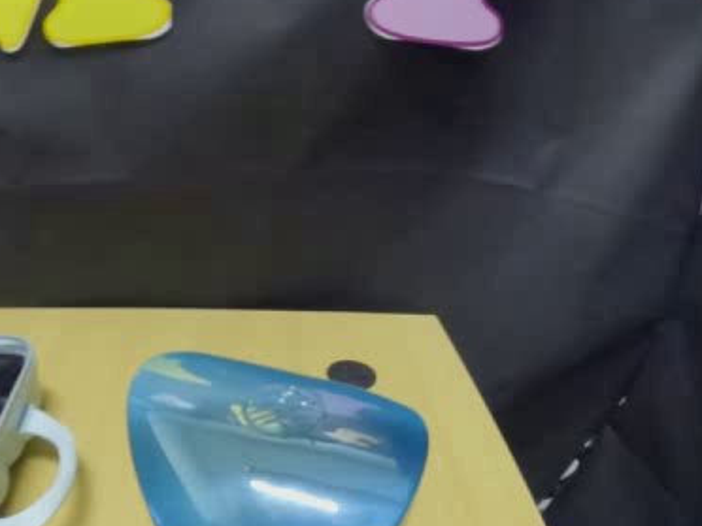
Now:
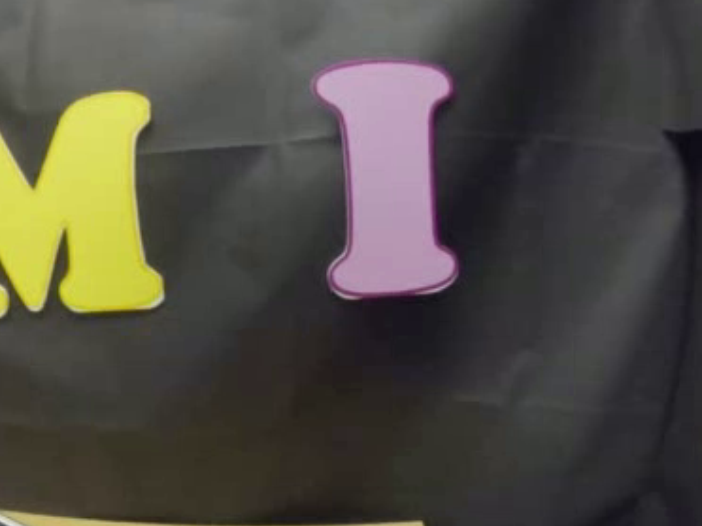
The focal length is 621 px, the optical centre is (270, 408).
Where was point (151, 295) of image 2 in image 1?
[156, 23]
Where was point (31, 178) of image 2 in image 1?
out of view
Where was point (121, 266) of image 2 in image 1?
out of view
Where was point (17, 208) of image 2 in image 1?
out of view
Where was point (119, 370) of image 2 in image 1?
[106, 110]
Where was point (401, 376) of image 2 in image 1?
[427, 142]
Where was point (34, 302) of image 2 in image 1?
[12, 42]
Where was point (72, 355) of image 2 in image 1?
[50, 99]
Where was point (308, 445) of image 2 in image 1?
[318, 212]
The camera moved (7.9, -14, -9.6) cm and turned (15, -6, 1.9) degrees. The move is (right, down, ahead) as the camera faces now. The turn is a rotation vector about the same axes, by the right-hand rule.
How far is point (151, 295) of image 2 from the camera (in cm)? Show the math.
Same point in image 1: (156, 23)
Lens distortion: too large to triangulate
Depth by eye ≈ 79.7 cm
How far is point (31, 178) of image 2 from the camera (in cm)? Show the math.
Same point in image 1: out of view, so can't triangulate
Depth by eye ≈ 75.1 cm
